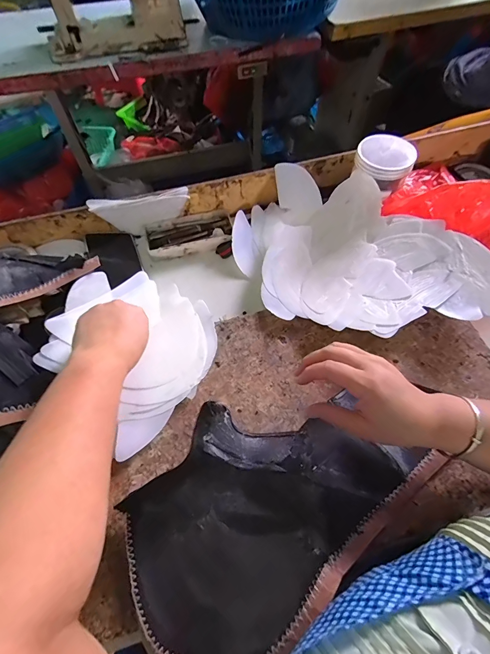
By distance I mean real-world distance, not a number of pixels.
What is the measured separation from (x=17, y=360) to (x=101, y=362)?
0.485ft

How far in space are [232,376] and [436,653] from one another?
29.0 centimetres

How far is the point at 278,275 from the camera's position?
49.0 centimetres

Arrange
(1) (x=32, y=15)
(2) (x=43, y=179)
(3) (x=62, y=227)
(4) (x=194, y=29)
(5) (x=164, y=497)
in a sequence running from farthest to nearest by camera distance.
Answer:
(2) (x=43, y=179)
(4) (x=194, y=29)
(1) (x=32, y=15)
(3) (x=62, y=227)
(5) (x=164, y=497)

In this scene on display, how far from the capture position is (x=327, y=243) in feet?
1.706

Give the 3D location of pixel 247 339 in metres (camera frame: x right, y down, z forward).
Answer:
(0.004, 0.017, 0.447)

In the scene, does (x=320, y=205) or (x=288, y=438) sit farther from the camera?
(x=320, y=205)

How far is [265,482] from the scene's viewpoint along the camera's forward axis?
13.28 inches

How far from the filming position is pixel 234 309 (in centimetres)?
50.9

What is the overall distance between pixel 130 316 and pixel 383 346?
0.317m

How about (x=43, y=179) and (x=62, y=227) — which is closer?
(x=62, y=227)

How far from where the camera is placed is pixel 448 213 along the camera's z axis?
0.485 m

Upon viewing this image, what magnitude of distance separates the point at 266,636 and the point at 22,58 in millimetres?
1431

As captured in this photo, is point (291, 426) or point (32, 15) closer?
point (291, 426)

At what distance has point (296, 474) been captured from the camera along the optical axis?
1.148 feet

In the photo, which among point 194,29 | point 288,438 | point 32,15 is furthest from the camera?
point 194,29

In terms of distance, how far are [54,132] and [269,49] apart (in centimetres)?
103.1

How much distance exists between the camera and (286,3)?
935 millimetres

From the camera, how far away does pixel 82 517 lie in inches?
8.64

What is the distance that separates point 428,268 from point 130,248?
46.4 cm

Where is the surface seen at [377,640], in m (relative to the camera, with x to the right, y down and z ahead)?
(0.081, 0.193, 0.204)

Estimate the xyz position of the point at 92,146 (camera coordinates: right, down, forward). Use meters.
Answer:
(-0.941, -1.114, 2.045)

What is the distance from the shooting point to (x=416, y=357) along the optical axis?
43.0 centimetres
